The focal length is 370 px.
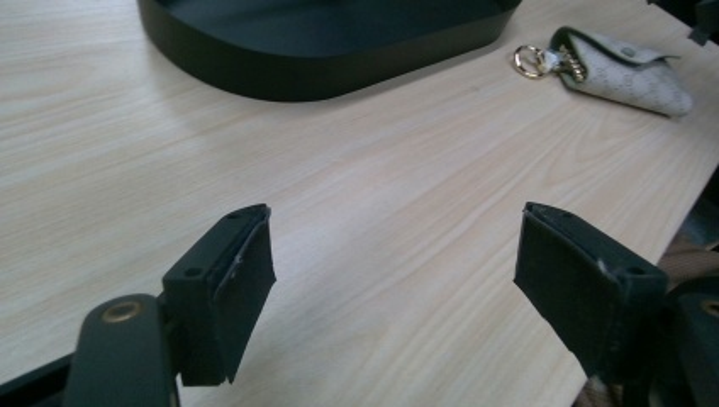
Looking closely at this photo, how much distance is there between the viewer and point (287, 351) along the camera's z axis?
0.432 feet

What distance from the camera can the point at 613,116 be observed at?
279 millimetres

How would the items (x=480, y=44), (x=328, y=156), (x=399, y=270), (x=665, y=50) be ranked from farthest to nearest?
(x=665, y=50) → (x=480, y=44) → (x=328, y=156) → (x=399, y=270)

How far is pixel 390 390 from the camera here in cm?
13.3

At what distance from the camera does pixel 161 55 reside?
0.192m

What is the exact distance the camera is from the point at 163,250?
0.140 meters

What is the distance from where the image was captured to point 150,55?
0.190 m

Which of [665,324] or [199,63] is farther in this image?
[199,63]

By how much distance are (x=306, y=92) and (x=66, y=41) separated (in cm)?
11.9

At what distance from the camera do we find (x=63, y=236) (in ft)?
0.437

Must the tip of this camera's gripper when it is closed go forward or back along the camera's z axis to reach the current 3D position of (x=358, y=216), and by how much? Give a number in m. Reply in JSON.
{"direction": "forward", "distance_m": 0.057}

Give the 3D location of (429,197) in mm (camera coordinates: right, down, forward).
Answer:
(36, -3, 188)

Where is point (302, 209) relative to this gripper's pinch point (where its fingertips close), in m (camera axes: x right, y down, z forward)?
(-0.035, -0.005, 0.052)

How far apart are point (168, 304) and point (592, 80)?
1.014 ft

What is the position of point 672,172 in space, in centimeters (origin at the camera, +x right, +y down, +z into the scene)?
(22.1, -2.2, 25.8)

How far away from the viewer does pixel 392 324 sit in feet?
0.483

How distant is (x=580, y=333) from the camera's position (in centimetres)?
7.7

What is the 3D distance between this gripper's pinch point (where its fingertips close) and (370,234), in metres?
0.054

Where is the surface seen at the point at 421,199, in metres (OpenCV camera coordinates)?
(0.031, -0.002, 0.186)

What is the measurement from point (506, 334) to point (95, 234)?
168 mm

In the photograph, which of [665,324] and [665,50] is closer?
[665,324]

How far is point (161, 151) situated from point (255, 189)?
44 mm

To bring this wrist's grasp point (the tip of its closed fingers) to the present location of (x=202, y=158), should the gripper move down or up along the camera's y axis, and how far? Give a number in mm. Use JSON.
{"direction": "up", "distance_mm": 28}

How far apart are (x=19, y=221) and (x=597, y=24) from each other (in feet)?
1.559

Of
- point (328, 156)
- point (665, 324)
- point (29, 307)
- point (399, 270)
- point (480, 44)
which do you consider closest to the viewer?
point (665, 324)

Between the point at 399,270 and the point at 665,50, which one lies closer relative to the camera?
the point at 399,270

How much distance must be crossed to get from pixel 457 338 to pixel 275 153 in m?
0.116
